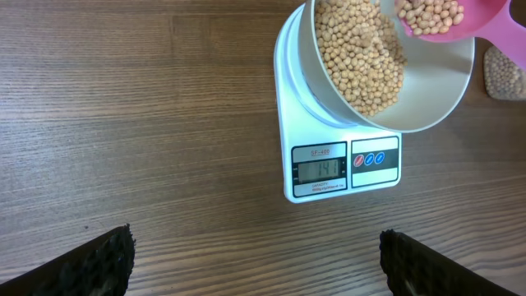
In the end effector frame, the vertical misalignment between the approach axis and the pink scoop located at (x=488, y=23) is 7.0 cm up.
The white bowl located at (x=437, y=71) lies roughly 26.7 cm from the fingertips.
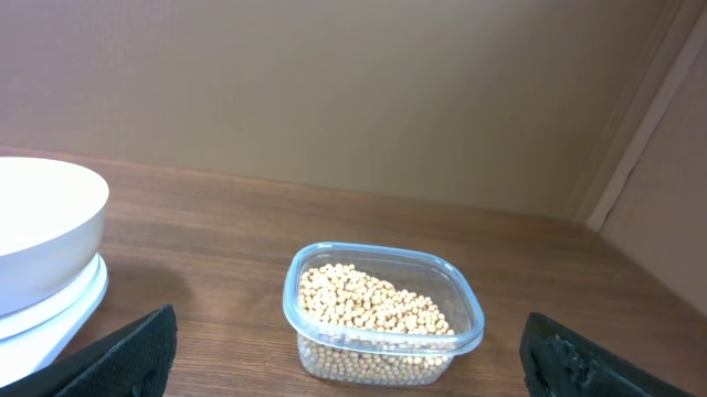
The white scale located at (x=40, y=326) lies roughly 28.6 cm from the fingertips.
